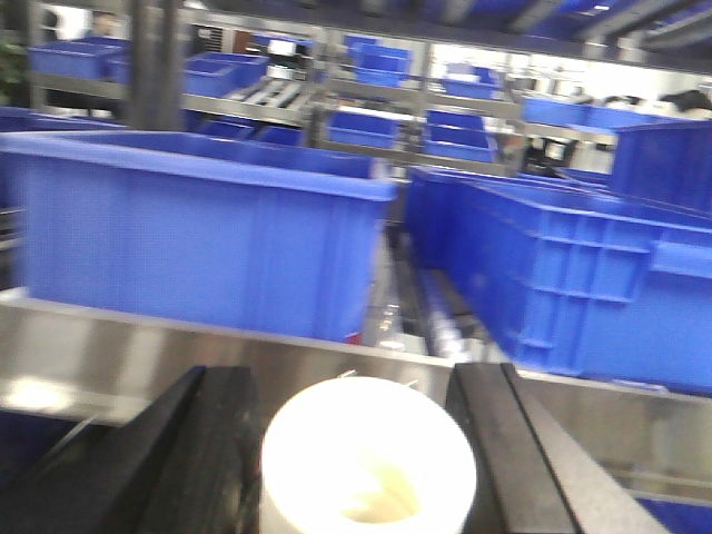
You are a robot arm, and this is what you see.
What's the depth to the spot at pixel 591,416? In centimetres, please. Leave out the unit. 48
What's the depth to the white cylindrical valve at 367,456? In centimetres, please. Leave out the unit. 10
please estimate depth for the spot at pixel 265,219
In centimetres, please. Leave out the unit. 49
